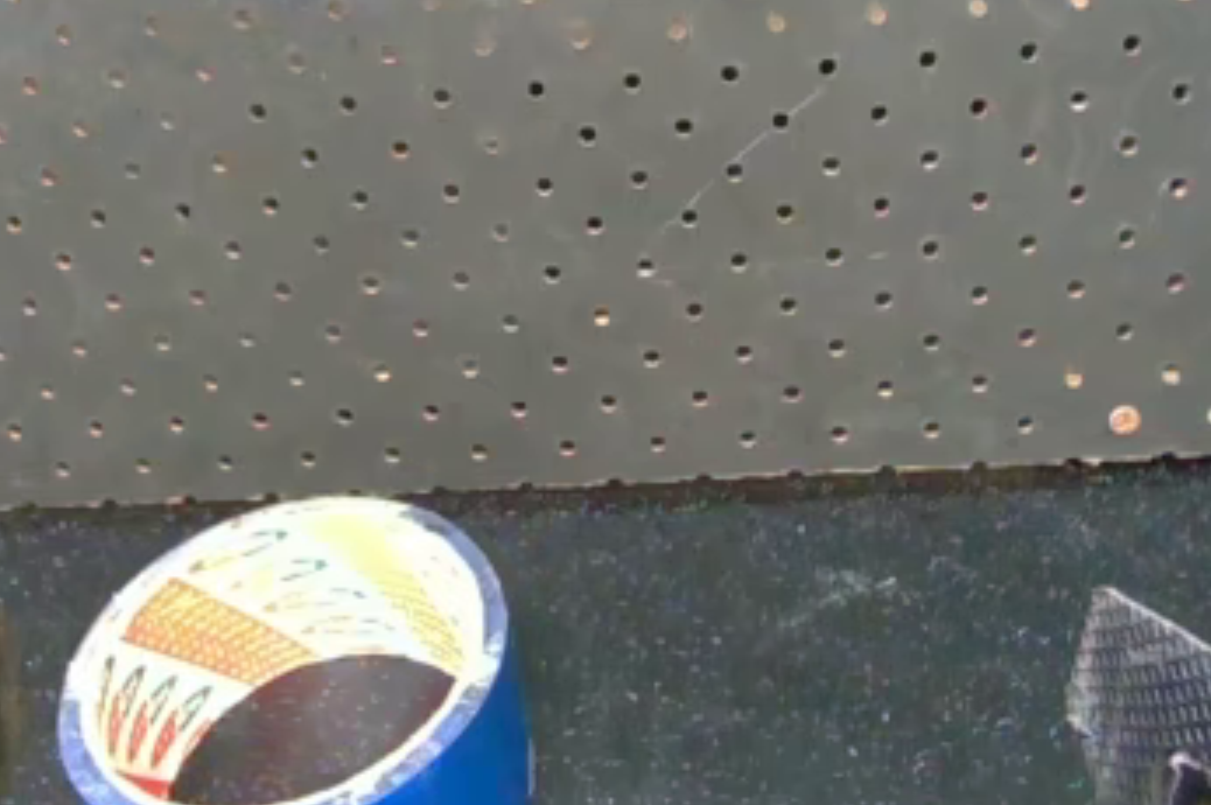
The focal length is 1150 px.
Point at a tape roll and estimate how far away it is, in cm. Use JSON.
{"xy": [292, 736], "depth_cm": 27.5}
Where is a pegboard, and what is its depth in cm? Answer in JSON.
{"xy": [915, 43], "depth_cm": 29.7}
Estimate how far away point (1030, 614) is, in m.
0.282
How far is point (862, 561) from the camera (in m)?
0.304
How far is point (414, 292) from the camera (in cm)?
32.7
